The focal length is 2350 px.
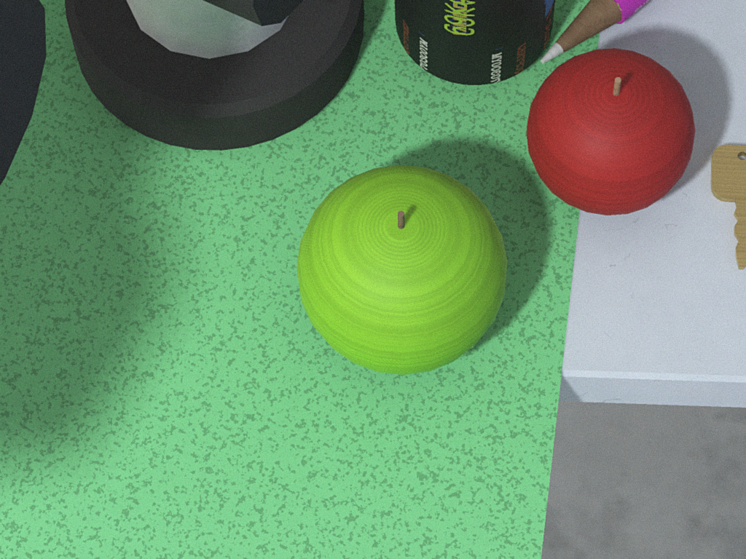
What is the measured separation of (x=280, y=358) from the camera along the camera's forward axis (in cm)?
92.7

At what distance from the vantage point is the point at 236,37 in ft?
3.07

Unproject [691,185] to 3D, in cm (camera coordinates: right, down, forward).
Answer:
(13.0, -3.8, 95.7)

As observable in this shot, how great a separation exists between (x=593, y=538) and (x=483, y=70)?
2.796 feet

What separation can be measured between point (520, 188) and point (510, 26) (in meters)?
0.07

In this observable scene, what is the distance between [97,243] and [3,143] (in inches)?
9.47

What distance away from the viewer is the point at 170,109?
93.9cm

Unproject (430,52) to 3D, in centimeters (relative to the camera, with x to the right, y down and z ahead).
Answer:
(2.3, -9.3, 95.9)

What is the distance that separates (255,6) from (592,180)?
0.15 m

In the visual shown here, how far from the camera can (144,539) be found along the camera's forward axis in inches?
35.25

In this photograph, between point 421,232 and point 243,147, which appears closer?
point 421,232

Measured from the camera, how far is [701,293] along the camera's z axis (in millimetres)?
936

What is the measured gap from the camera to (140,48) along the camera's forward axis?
94.8 centimetres

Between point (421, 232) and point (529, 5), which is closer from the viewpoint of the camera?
point (421, 232)

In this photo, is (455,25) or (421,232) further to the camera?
(455,25)

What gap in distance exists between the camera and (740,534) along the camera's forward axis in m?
1.76

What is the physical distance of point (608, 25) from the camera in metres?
0.98

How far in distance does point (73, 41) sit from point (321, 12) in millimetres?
101

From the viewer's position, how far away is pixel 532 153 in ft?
3.04

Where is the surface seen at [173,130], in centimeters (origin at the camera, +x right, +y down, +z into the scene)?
(-8.1, -6.0, 95.2)

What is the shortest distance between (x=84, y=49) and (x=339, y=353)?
168 mm
